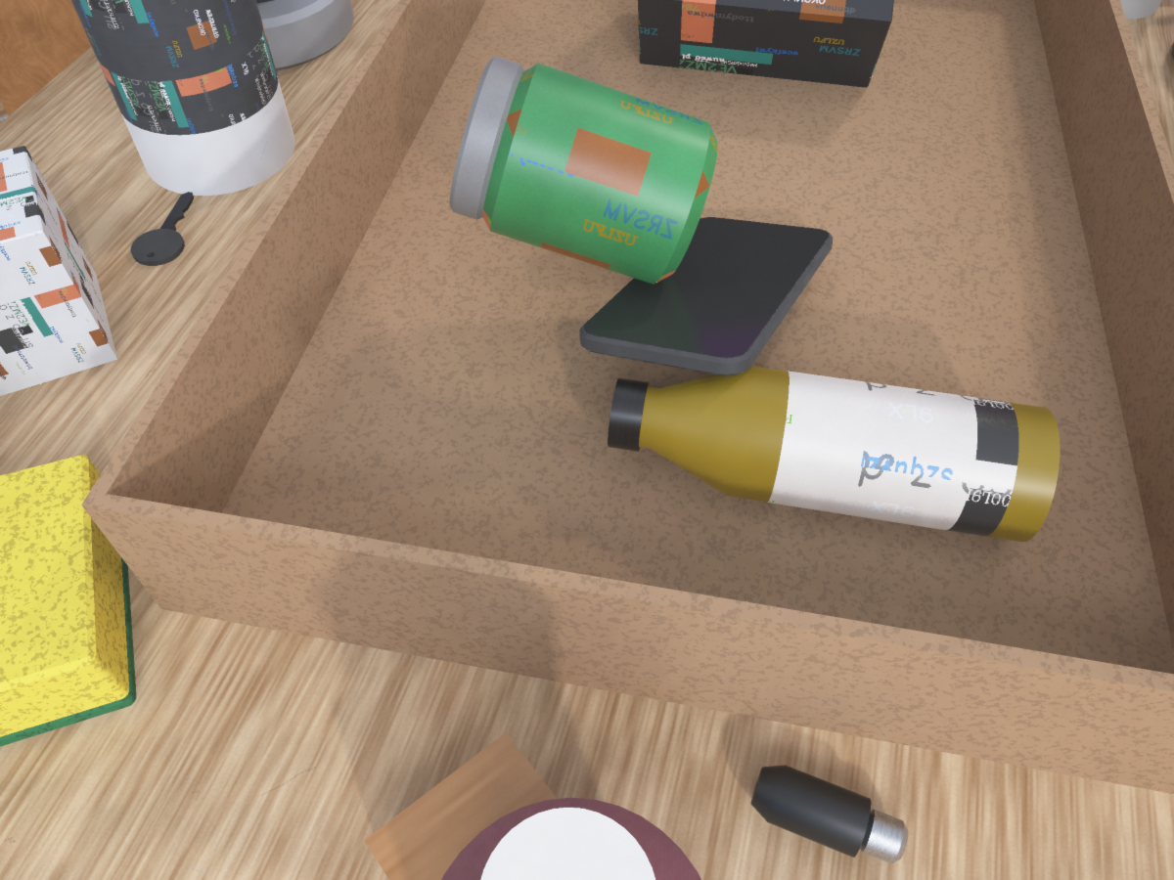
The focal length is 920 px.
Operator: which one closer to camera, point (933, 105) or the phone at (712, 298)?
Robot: the phone at (712, 298)
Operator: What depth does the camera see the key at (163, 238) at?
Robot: about 0.505m
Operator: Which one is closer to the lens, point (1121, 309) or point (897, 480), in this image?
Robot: point (897, 480)
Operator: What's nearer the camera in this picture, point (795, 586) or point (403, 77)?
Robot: point (795, 586)
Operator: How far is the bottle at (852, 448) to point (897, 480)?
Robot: about 0.021m
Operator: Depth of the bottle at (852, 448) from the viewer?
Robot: about 0.357m
